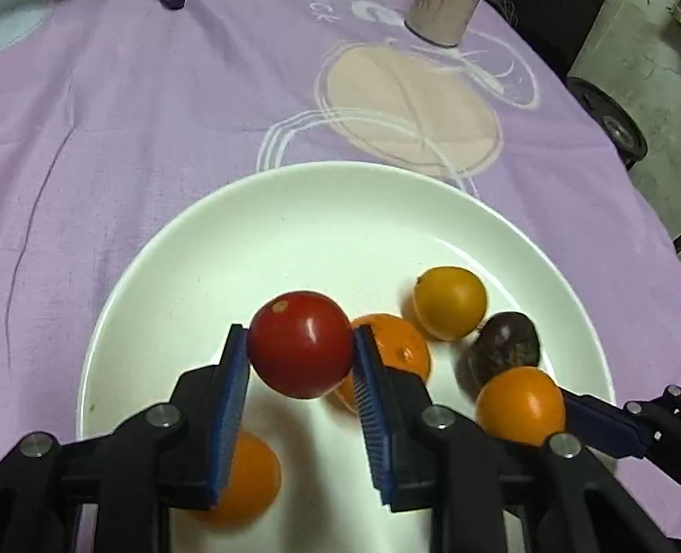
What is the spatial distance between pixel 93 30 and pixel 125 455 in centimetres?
35.6

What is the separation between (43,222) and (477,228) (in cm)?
24.0

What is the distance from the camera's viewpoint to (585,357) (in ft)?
0.71

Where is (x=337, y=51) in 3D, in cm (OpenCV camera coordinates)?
(0.1, -19.4, 33.6)

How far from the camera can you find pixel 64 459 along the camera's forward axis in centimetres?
6.6

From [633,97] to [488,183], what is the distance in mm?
1413

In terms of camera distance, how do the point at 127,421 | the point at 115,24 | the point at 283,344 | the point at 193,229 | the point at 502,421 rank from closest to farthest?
the point at 127,421, the point at 283,344, the point at 502,421, the point at 193,229, the point at 115,24

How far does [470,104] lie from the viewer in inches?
13.59

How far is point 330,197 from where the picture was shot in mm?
220

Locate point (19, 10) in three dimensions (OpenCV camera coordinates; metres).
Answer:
(-0.302, -0.245, 0.261)

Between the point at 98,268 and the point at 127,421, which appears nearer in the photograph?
the point at 127,421

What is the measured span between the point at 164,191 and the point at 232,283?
0.07 m

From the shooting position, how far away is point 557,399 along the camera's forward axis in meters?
0.14

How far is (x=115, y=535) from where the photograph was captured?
1.94 inches

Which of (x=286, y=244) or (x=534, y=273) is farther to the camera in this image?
(x=534, y=273)

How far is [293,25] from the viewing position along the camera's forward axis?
34.1cm

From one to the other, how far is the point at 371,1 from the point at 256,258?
374mm

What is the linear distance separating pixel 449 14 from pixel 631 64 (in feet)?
4.30

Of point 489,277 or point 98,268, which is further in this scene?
point 489,277

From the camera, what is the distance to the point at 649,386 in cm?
25.4

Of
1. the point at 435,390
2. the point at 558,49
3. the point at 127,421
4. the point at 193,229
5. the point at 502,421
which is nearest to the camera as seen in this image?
the point at 127,421

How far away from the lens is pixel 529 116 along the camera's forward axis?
36.6 cm

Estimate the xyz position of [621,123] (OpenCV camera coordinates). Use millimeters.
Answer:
(975, -480, 1164)
